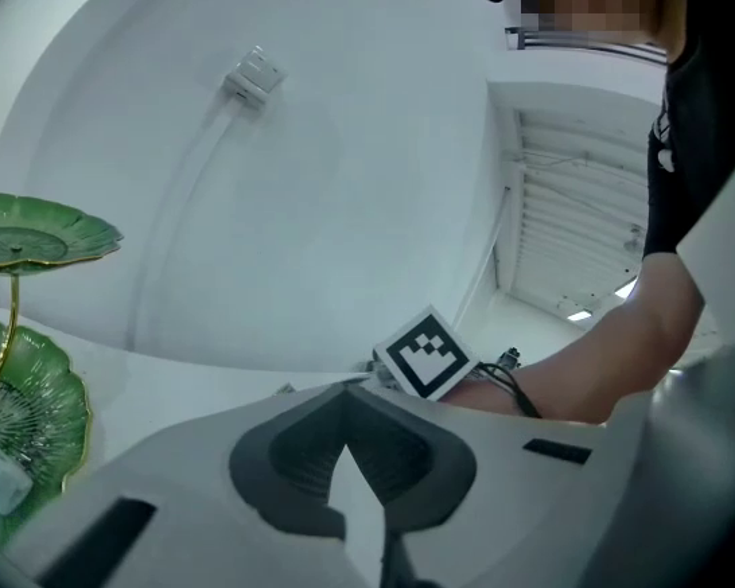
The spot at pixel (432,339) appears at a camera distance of 0.166 m.
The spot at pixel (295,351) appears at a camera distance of 0.565 m.
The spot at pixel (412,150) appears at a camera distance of 0.579 m.
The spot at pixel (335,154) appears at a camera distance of 0.408 m.
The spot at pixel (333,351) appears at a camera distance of 0.696 m.
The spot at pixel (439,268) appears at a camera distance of 1.085 m.
